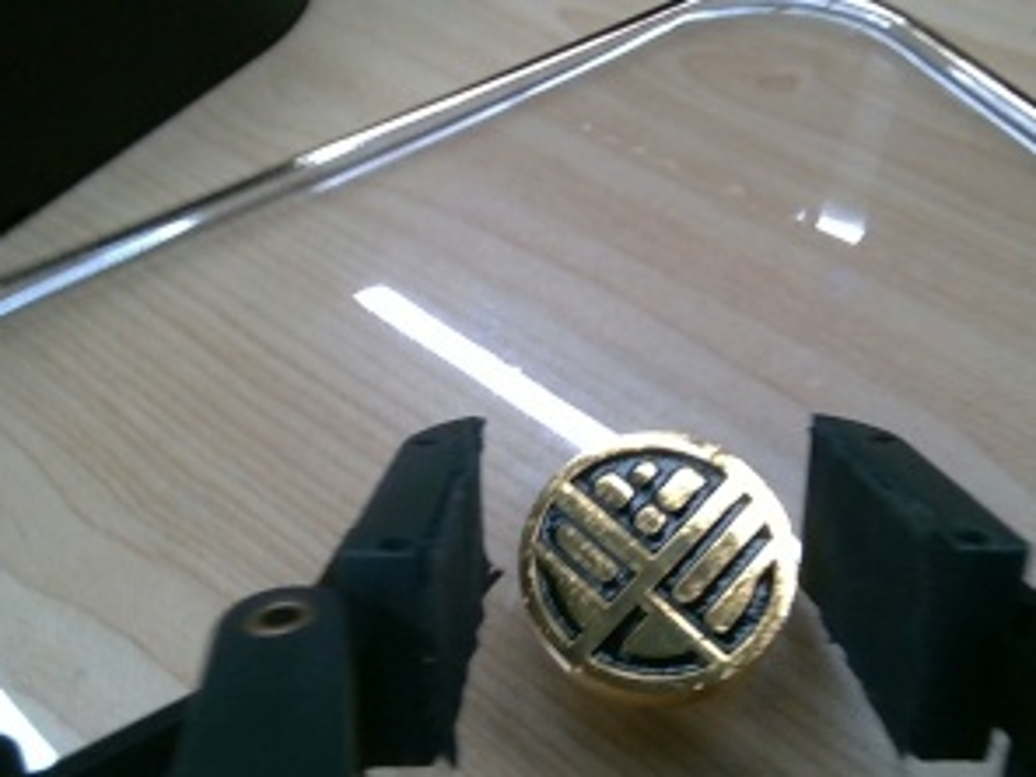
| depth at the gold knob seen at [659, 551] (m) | 0.090 |
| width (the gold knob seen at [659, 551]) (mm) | 32 |
